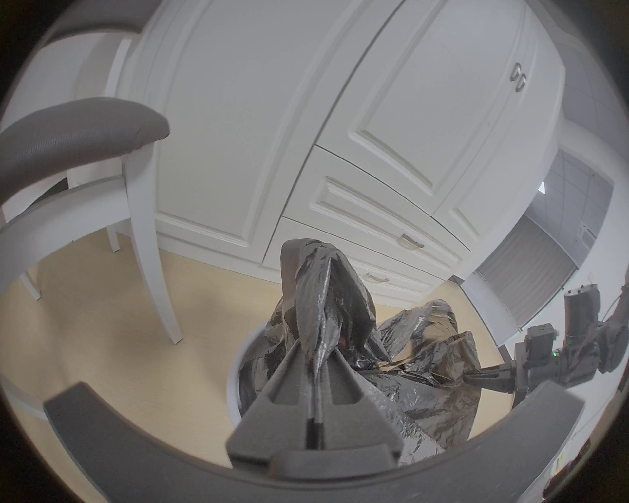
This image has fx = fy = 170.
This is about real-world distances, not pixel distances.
* **spatial distance the spot at (x=438, y=267) to the spot at (x=198, y=339):** 863 mm.
* **camera-to-spot at (x=444, y=179) distance:** 375 mm.
* **direct distance the spot at (x=202, y=242)–the spot at (x=444, y=179):** 706 mm.
